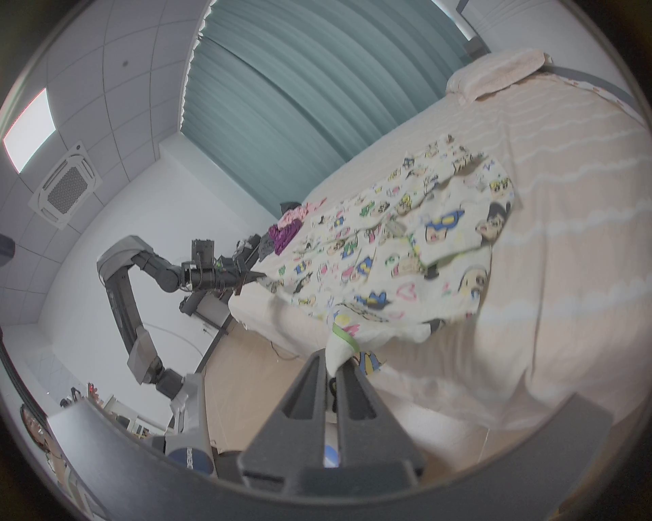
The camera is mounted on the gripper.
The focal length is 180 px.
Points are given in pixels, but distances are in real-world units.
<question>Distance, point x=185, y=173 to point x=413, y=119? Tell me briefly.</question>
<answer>Straight-line distance, point x=185, y=173 to point x=413, y=119: 3.18 m.</answer>
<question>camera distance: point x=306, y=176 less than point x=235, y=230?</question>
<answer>yes</answer>
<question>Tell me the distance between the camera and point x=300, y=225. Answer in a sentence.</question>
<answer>Measured from the camera, point x=300, y=225 is 0.94 m away.</answer>
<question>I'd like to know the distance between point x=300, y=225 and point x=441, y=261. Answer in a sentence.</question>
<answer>Measured point to point, point x=300, y=225 and point x=441, y=261 are 0.84 m apart.</answer>
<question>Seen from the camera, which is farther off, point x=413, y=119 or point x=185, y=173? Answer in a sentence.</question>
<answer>Out of point x=413, y=119 and point x=185, y=173, the one further from the camera is point x=185, y=173.</answer>
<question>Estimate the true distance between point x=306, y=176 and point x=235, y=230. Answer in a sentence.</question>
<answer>distance from point x=306, y=176 to point x=235, y=230 is roughly 1.50 m</answer>
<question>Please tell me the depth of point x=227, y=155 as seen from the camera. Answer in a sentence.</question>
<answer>The z-distance from the camera to point x=227, y=155 is 2.23 m.</answer>
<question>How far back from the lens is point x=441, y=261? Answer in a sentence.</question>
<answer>Seen from the camera, point x=441, y=261 lies at a depth of 0.17 m.</answer>
